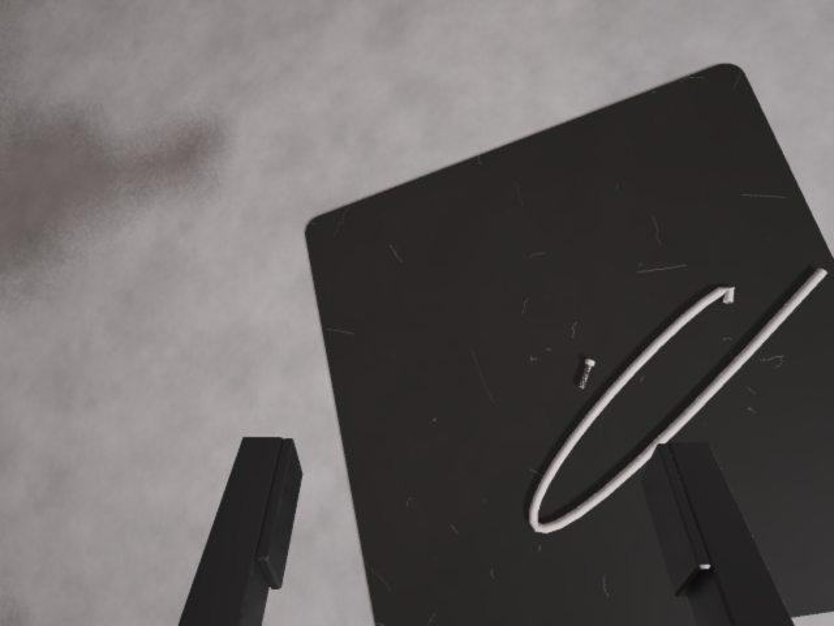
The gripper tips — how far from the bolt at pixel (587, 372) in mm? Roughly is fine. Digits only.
290

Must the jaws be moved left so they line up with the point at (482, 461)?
No

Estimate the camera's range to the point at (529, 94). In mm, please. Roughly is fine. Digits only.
463

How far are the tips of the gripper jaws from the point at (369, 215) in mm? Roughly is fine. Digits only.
379

